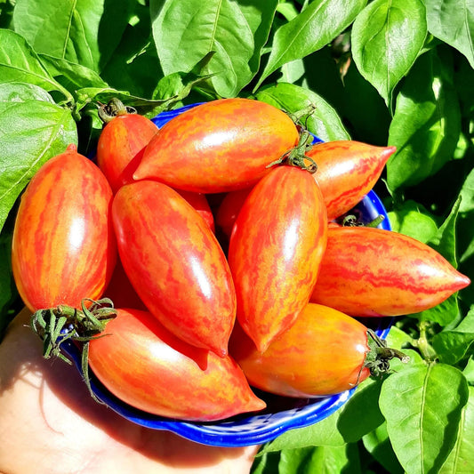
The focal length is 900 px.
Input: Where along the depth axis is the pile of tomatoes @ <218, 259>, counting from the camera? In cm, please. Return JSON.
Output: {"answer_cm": 30.5}
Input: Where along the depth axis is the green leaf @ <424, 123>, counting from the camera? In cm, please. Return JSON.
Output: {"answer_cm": 40.0}
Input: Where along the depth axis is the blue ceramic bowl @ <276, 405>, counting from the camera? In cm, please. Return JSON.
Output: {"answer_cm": 33.9}
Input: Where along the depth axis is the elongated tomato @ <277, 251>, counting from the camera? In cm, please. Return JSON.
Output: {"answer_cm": 30.4}
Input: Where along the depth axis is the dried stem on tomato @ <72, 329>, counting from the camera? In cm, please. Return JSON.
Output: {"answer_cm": 30.3}
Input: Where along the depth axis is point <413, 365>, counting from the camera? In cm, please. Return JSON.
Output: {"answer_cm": 39.3}
